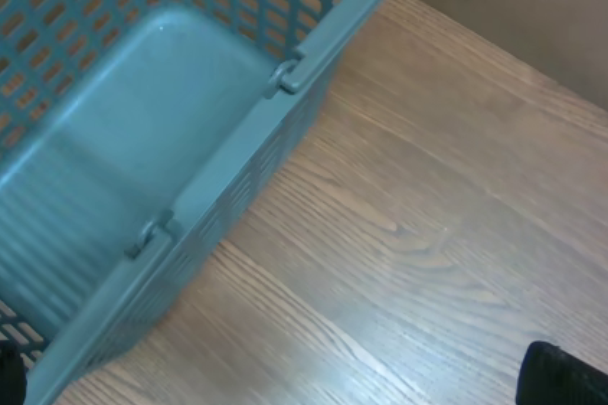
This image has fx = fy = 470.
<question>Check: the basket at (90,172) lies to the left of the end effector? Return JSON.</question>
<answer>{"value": true}</answer>
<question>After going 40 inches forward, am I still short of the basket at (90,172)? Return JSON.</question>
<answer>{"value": false}</answer>
